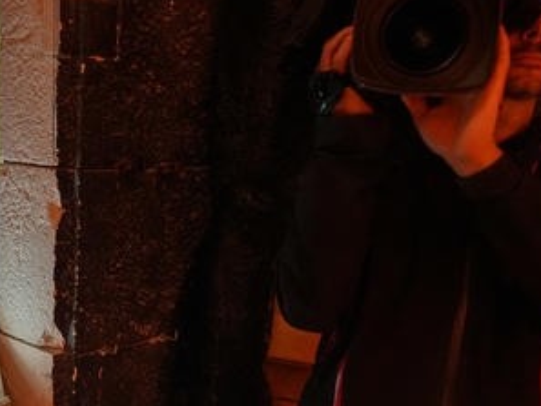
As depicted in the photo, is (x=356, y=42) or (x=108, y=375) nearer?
(x=356, y=42)

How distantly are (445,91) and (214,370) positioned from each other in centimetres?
122

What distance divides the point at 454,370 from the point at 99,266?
952mm

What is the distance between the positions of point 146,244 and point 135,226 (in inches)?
2.7

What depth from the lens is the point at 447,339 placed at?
1476mm

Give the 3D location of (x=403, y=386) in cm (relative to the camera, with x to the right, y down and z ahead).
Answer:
(24, 35, 147)

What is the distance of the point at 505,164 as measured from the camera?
1.32 meters

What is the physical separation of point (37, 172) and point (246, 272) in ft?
2.18

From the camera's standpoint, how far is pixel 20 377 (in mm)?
2029

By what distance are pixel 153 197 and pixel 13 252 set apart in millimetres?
421

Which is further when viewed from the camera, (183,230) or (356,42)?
(183,230)

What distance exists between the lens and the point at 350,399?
4.91 feet

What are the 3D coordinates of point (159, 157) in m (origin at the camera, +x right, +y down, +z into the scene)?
(-0.31, -0.12, 2.11)

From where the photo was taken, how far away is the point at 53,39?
187cm

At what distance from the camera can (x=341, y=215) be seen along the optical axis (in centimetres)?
139

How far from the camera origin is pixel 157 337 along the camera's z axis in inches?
85.6

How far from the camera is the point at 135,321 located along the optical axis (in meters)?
2.10

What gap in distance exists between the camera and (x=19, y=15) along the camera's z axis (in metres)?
1.97

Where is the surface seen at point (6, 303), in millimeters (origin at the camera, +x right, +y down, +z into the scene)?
(-755, 283, 2071)

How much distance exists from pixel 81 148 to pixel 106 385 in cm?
66
